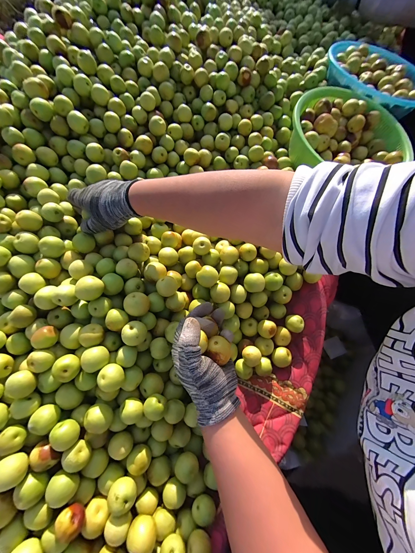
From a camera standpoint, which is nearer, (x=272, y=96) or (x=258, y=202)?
(x=258, y=202)

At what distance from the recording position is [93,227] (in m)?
0.35

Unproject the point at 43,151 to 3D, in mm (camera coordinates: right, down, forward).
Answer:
(-310, -237, 408)

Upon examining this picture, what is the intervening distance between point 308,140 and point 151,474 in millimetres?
637

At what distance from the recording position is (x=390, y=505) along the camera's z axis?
7.35 inches

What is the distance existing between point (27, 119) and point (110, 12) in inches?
14.83

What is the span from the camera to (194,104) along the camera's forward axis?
52.6 centimetres

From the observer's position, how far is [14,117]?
1.266ft

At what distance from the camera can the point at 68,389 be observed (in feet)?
0.99

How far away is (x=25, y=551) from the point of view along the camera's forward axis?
24.2cm

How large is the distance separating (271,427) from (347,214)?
350mm

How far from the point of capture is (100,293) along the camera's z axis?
12.31 inches

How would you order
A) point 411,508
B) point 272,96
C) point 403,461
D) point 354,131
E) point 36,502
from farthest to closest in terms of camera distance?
point 272,96 → point 354,131 → point 36,502 → point 403,461 → point 411,508

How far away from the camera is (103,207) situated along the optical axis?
1.035 feet

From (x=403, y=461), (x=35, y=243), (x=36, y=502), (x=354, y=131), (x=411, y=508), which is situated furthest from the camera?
(x=354, y=131)

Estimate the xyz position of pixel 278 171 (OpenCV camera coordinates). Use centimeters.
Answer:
(7.8, -11.5, 23.7)

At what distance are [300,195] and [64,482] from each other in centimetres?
42.6

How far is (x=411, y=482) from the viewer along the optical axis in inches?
7.12

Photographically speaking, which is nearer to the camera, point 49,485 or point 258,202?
point 258,202

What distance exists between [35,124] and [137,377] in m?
0.50

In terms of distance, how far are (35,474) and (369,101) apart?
2.947ft

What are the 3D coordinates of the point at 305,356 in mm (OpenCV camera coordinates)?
(181, 147, 397)

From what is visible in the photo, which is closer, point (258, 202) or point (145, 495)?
point (258, 202)
